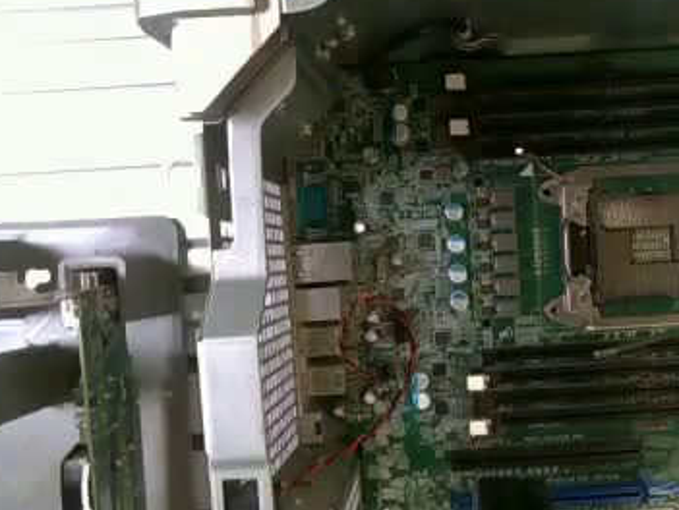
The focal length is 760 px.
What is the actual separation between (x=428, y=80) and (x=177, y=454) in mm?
221

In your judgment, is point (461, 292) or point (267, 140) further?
point (461, 292)

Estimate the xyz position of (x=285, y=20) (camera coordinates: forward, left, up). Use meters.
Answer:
(0.220, 0.014, 0.065)

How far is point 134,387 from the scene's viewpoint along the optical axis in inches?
14.47

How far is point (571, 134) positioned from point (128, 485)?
25.4 cm

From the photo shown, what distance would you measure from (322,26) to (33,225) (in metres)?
0.214

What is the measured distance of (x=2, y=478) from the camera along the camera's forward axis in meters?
0.395

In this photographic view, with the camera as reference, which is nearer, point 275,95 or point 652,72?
point 275,95

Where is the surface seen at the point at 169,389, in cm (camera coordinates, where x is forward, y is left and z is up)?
(39.1, 8.3, -6.7)

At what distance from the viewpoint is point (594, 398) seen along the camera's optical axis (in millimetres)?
344

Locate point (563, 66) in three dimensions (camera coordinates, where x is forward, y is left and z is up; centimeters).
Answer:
(34.8, -10.5, 8.8)

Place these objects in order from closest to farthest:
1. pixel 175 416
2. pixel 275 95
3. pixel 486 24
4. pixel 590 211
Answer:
pixel 275 95 → pixel 486 24 → pixel 590 211 → pixel 175 416

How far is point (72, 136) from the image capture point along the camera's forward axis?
0.399 meters

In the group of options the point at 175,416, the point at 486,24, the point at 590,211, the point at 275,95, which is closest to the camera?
the point at 275,95

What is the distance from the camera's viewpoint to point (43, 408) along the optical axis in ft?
1.256

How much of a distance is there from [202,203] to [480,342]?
171mm

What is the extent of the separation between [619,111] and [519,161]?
0.172 ft

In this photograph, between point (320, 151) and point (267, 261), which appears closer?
point (267, 261)

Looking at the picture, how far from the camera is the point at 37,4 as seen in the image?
0.401 meters

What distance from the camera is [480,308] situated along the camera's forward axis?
13.91 inches

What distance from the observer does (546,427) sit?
0.349m

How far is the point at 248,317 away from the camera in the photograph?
21.8 cm

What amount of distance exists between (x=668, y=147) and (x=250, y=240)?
215 mm
